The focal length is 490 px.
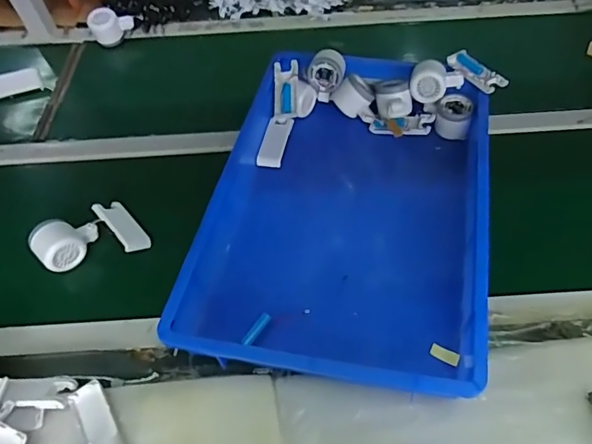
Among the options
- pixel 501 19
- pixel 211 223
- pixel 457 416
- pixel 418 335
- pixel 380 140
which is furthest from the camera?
pixel 501 19

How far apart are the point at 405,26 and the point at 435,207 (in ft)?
1.67

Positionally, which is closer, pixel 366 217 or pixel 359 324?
pixel 359 324

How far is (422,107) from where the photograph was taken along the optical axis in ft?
2.66

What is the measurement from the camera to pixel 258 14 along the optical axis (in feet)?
3.47

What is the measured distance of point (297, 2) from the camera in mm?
1043

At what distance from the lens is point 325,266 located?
0.68m

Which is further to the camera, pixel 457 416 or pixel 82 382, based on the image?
pixel 82 382

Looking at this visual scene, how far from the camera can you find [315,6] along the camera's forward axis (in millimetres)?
1040

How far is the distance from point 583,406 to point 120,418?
519 mm

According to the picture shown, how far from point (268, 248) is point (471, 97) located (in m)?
0.40

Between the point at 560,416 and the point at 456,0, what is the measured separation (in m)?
0.87

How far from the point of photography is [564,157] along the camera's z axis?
0.74m

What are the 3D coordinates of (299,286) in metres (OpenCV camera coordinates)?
(0.006, 0.086, 0.661)

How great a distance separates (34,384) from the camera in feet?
1.95

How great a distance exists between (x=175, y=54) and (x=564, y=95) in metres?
0.79

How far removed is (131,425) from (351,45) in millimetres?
808

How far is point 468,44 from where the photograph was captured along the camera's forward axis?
3.316 feet

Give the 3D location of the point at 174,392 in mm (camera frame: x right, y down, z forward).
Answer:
(-141, 199, 589)

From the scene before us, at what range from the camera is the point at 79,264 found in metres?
0.74

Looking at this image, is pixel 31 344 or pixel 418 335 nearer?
pixel 418 335

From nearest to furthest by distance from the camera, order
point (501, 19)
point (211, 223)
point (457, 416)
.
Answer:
1. point (457, 416)
2. point (211, 223)
3. point (501, 19)

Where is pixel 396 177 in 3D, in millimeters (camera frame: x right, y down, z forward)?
(155, -68, 750)
